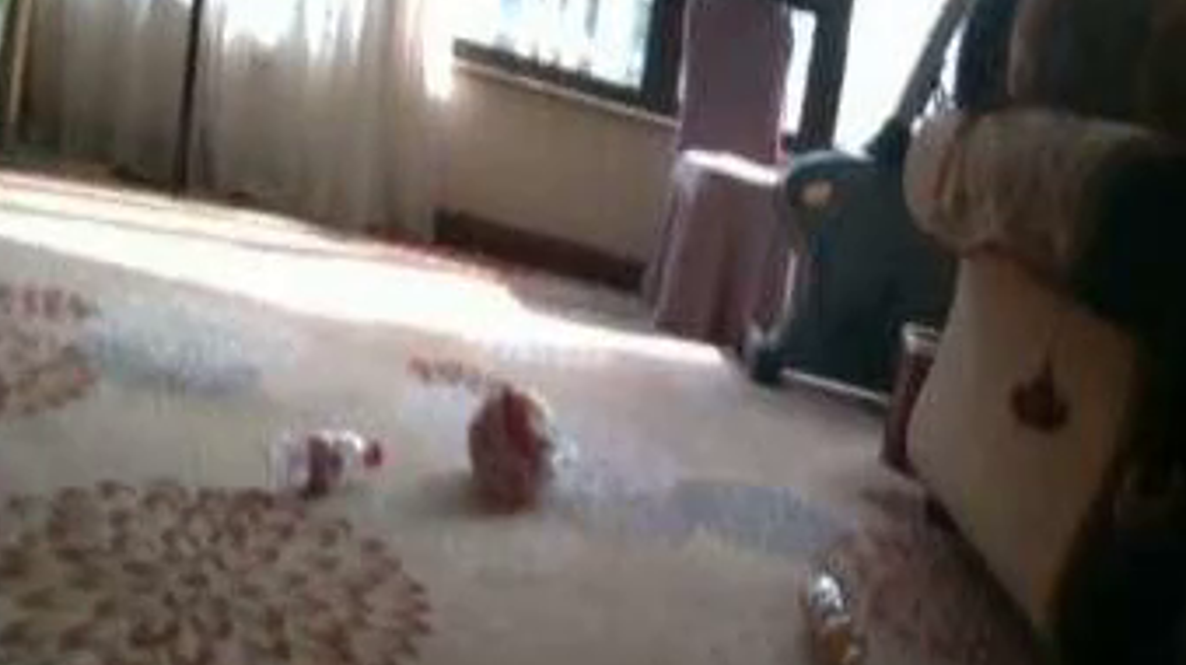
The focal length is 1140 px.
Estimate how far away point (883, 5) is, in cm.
423.5
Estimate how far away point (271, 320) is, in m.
2.513
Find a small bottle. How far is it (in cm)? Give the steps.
Pixel: (313, 463)
Edge pixels: (274, 463), (379, 463)
Size in the image = 379 − 274 = 105 px
Actual size ≈ 16.7 cm
Distance from the camera = focal length × actual size / size in the image = 1140 × 16.7 / 105 = 181.3 cm
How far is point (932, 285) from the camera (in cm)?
337.8
